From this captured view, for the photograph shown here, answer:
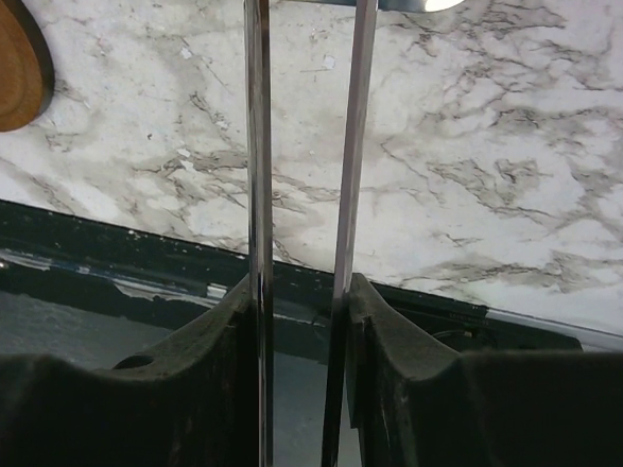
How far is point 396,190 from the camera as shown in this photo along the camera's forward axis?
0.277m

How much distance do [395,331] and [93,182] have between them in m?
0.295

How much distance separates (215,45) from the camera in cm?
23.3

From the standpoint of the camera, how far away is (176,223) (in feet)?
1.081

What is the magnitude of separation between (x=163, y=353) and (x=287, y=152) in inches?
8.15

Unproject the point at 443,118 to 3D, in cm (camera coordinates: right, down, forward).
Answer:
(7.6, -6.7, 23.9)

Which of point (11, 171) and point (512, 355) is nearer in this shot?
point (512, 355)

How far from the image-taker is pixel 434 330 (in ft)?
1.131

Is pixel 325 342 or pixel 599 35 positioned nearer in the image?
pixel 599 35

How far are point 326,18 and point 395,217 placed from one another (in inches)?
5.36

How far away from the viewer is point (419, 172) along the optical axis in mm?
265

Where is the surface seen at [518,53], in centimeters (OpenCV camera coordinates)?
(10.7, -9.3, 21.0)

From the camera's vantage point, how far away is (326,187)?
0.933 ft

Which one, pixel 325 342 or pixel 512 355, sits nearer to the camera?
pixel 512 355

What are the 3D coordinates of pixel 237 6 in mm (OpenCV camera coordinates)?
(-39, -119, 218)

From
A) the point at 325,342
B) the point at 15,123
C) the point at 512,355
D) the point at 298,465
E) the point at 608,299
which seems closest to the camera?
the point at 512,355

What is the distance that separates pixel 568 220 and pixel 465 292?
94 mm

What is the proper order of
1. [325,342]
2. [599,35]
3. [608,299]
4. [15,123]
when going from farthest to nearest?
[325,342], [608,299], [15,123], [599,35]

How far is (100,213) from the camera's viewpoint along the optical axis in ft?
1.102

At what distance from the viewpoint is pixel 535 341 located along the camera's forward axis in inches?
13.61

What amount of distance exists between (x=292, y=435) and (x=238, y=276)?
295 mm

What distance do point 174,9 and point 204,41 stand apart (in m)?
0.021

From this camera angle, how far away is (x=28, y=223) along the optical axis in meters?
0.359
